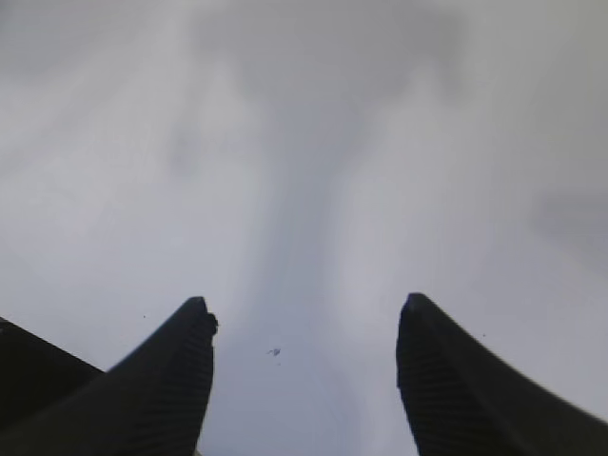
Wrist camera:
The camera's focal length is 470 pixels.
The camera depth at pixel (107, 109) is 30.5 centimeters.
The camera depth at pixel (252, 47) is 29.4 centimeters.
The camera depth at pixel (593, 361) is 31.6 centimeters.
The camera depth at pixel (37, 346) is 34.0 centimeters.
The camera depth at pixel (250, 289) is 32.0 centimeters.
The camera depth at pixel (73, 51) is 30.0 centimeters.
